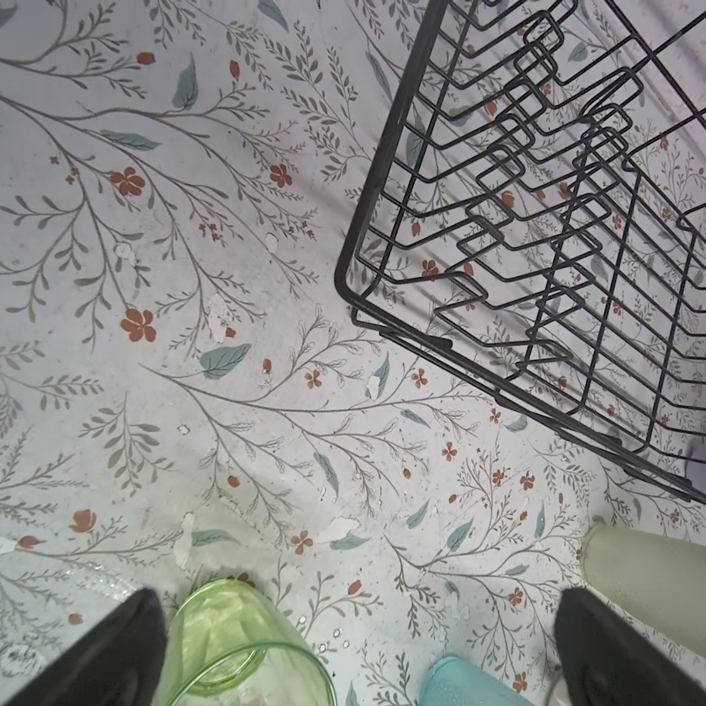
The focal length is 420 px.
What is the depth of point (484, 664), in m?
0.36
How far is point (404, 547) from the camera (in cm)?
32.3
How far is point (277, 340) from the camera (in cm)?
27.8
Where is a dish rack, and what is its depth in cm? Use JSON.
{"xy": [595, 236], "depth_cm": 42.0}
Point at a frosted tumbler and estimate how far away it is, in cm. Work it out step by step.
Pixel: (683, 586)
Endpoints: (650, 626), (697, 544)
Size in the image = sqrt((697 - 650)**2 + (626 - 544)**2) = 95 px
True size ~ 7.3 cm
Distance = focal length * true size / size in the image = 420 * 7.3 / 95 = 32.3 cm
